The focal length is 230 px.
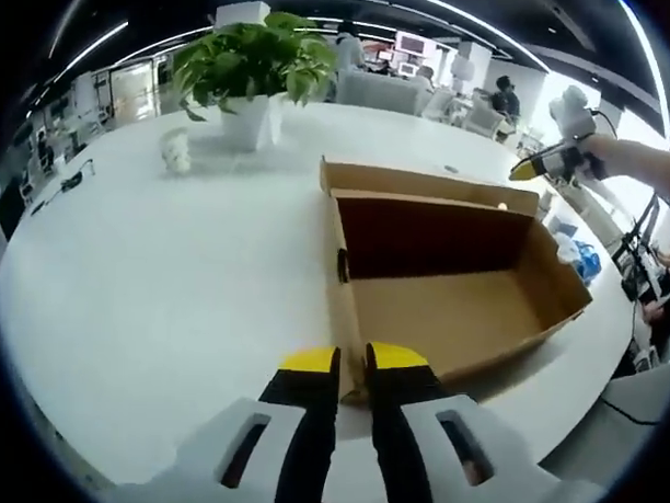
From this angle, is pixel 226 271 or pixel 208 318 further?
pixel 226 271

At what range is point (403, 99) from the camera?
0.93 m

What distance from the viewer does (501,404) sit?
0.15 metres

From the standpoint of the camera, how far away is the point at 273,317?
0.691ft

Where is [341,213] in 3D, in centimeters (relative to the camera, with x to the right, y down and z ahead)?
(0.5, -3.4, 20.7)

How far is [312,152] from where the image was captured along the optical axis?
0.46m

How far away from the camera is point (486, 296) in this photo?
0.24m

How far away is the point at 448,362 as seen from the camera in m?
0.19

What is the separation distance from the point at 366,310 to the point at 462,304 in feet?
0.38

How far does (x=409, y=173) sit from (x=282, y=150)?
275 mm

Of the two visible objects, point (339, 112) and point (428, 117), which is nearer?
point (339, 112)

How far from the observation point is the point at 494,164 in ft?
2.06

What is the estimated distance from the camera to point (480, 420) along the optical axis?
0.04 meters

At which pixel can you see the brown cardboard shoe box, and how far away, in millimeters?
(448,308), 230 millimeters

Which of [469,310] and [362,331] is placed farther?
[469,310]

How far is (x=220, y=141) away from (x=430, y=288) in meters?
0.56

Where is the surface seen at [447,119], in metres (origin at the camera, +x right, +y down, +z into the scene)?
(1.422, -1.687, 2.378)

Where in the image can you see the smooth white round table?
(152, 308)

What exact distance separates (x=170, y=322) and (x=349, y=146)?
499 millimetres
